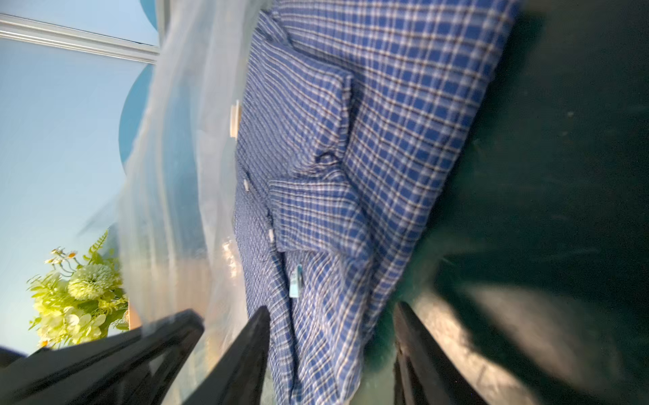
1. Is the spot at pixel 490,37 or the spot at pixel 104,266 the nearer one?
spot at pixel 490,37
2. How far does the spot at pixel 241,363 lie from the point of view of this shot (mm)? No need to be exact.
65
3. I want to know how far the spot at pixel 526,22 is from the camera. (Unit: mm) No need to be exact.
68
4. Pick the farther one: the spot at pixel 304,27 or the spot at pixel 527,326.
spot at pixel 304,27
5. Judge whether the spot at pixel 386,315 lies more than 61 mm away from the camera. (yes/no)
Yes.
